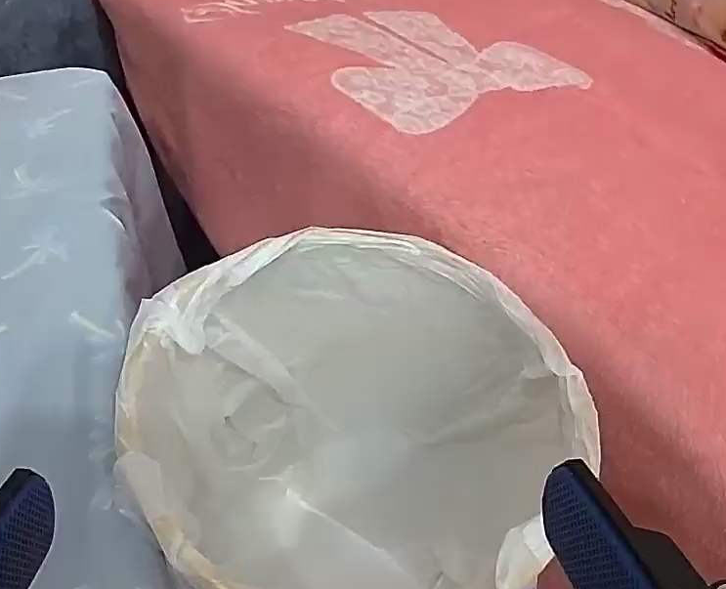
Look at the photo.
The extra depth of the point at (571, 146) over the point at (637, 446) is 15 centimeters.
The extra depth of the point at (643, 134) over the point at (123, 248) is 12 centimeters.
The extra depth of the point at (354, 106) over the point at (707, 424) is 16 centimeters.
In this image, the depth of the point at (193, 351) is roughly 31 centimeters.
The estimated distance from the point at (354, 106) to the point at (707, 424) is 33 centimeters.
